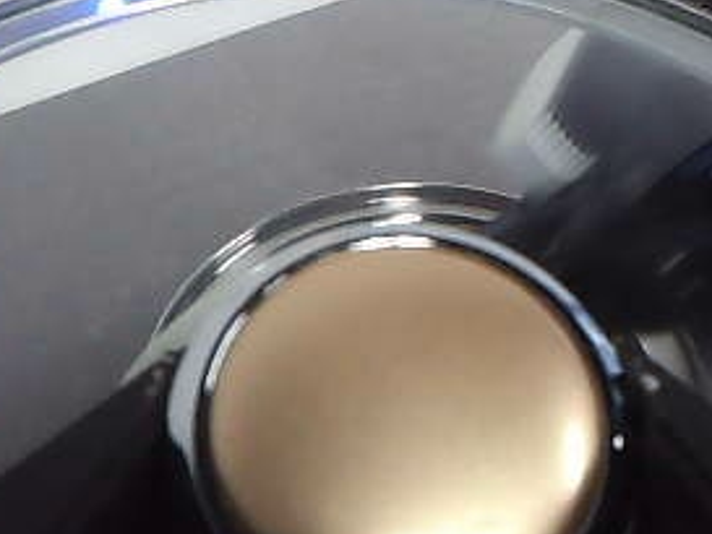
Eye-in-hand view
(1) Is the knob at pixel (x=408, y=420) at a shallower depth than the lid at pixel (x=19, y=277)?
Solution: Yes.
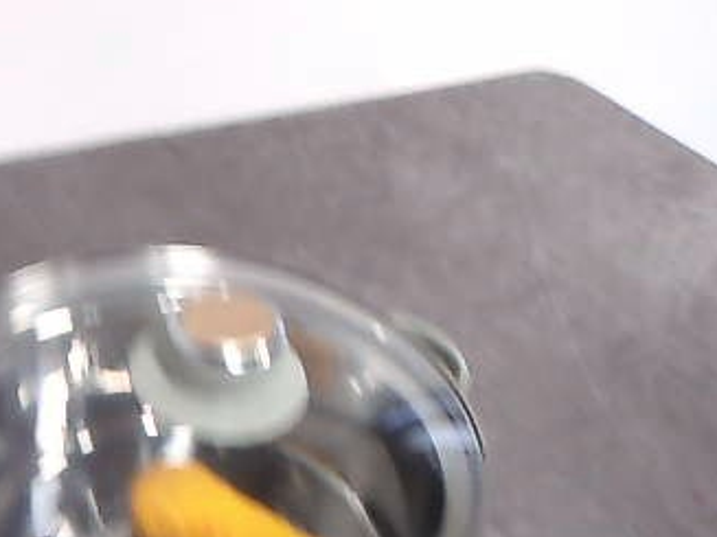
(2) Is pixel (x=53, y=58) at a shallower depth than pixel (x=290, y=147)?
Solution: Yes.
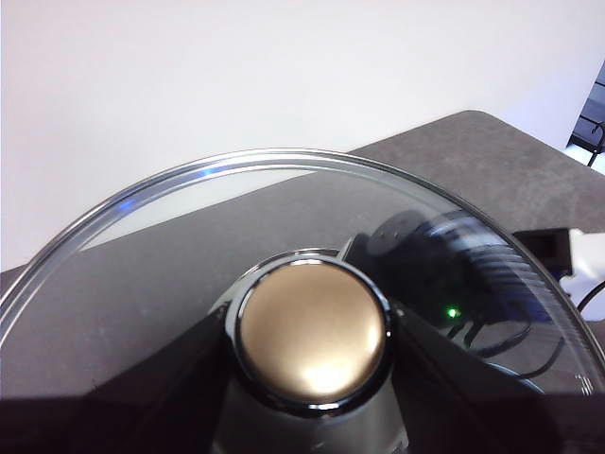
(3) Is the lid at pixel (x=312, y=326) at a shallower depth than pixel (x=492, y=65)?
Solution: Yes.
